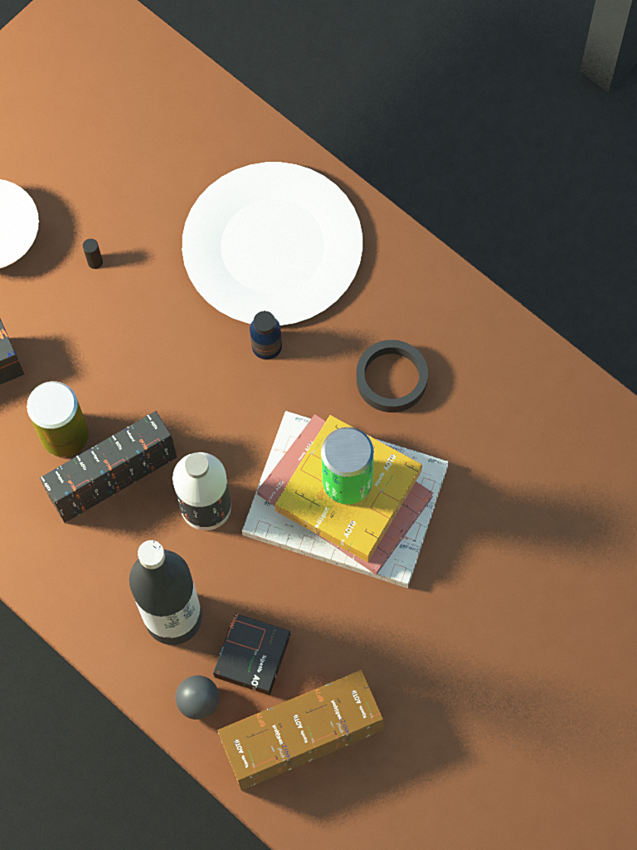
In this image, the depth of the plate at (272, 242) is roughly two hundred sixty-five centimetres.
The depth of the can at (58, 418) is two hundred forty-three centimetres.
The cylinder at (92, 253) has a depth from the camera of two hundred fifty-nine centimetres.
The distance between the camera and point (251, 236) comes out to two hundred sixty-five centimetres.
Point (621, 680) has a depth from the camera of two hundred forty-three centimetres.
